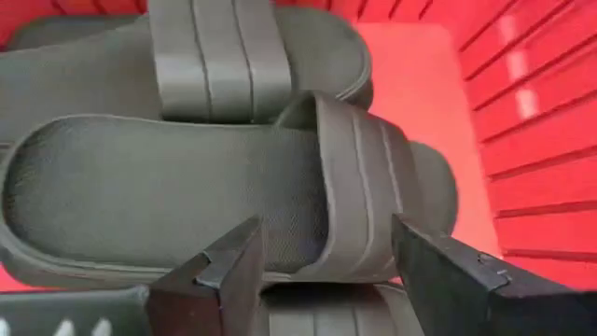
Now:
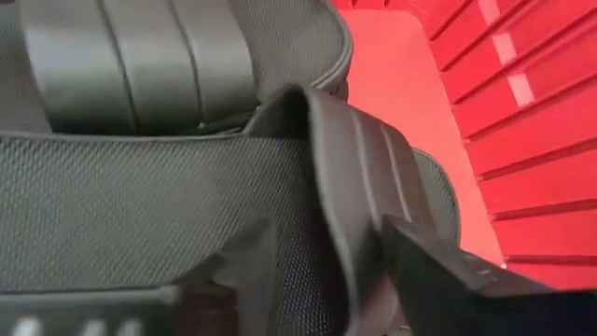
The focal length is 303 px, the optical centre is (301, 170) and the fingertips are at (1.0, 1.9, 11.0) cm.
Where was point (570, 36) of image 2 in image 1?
[570, 60]
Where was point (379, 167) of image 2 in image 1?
[375, 162]
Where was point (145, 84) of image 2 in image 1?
[219, 93]
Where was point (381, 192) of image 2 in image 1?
[376, 183]
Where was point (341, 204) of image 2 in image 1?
[339, 191]
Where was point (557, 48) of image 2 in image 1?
[560, 68]
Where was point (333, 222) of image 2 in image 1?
[331, 204]
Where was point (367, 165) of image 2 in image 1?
[364, 159]
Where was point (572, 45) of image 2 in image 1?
[572, 67]
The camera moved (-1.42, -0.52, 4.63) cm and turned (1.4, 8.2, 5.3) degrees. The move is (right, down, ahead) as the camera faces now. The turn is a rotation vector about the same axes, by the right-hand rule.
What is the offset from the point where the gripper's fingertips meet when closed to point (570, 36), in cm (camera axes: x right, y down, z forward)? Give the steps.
Same point in image 1: (570, 60)
Lens distortion: small
Corrected for the turn = (570, 60) rotated by (-1.4, -8.2, -5.3) degrees = (490, 59)
Shift in x = 490 − 570 = -80 px
Pixels from centre = 490 − 301 = 189 px
Depth = (focal length × move right − pixels from centre × move ahead) / shift = (303 × (-1.42) − 189 × 4.63) / (-80) = (-430.26 − 875.07) / (-80) = -1305.33 / (-80) = 16.3 cm
Right of the camera ≈ 14.7 cm
Down from the camera ≈ -7.3 cm
Offset = (right, down, depth) − fingertips = (14.7, -7.3, 16.3) − (1.0, 1.9, 11.0) = (13.7, -9.2, 5.3) cm
Between the fingers? no
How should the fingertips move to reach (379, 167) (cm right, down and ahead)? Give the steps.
Same point in image 1: (375, 162)
Lens distortion: small
Corrected for the turn = (375, 162) rotated by (-1.4, -8.2, -5.3) degrees = (330, 165)
Shift in x = 330 − 379 = -49 px
Pixels from centre = 330 − 301 = 29 px
Depth = (focal length × move right − pixels from centre × move ahead) / shift = (303 × (-1.42) − 29 × 4.63) / (-49) = (-430.26 − 134.27) / (-49) = -564.53 / (-49) = 11.5 cm
Right of the camera = (x − centre x) × depth / focal length = (379 − 301) × 11.5 / 303 = 3.0 cm
Down from the camera = (y − centre y) × depth / focal length = (167 − 170) × 11.5 / 303 = -0.1 cm
Offset = (right, down, depth) − fingertips = (3.0, -0.1, 11.5) − (1.0, 1.9, 11.0) = (2.0, -2.0, 0.5) cm
Between the fingers? maybe
